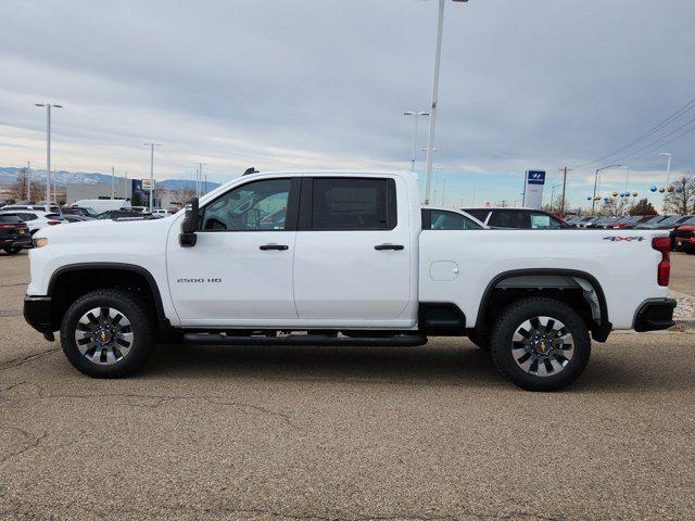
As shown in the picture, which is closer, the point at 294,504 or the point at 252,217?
the point at 294,504

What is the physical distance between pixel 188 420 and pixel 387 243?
2.22m

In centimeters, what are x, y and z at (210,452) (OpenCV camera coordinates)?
(-91, 127, 386)

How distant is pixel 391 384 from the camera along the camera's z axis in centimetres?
547

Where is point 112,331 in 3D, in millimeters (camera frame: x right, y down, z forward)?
(-2188, 662, 5434)

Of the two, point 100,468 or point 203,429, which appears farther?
point 203,429

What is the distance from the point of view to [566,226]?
12.4 meters

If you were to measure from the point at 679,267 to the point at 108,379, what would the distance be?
724 inches

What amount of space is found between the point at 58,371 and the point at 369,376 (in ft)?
10.0

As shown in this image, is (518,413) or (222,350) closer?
(518,413)

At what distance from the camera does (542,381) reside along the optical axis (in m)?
5.19

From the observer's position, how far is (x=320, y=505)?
3.20m

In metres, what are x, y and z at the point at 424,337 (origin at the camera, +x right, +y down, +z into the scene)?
(0.70, 0.70, 5.34)

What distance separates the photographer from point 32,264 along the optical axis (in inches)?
219

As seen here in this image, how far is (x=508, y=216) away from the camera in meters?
13.1

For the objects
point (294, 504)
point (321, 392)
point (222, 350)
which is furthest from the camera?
point (222, 350)

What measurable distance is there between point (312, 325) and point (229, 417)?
1211mm

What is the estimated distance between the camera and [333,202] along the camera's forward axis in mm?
5461

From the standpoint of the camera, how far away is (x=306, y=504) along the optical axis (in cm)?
321

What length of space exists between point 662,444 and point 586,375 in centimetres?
184

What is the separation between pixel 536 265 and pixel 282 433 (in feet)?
8.64

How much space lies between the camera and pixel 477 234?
5215 millimetres

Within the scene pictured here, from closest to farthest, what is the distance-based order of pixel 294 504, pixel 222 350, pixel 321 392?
pixel 294 504
pixel 321 392
pixel 222 350
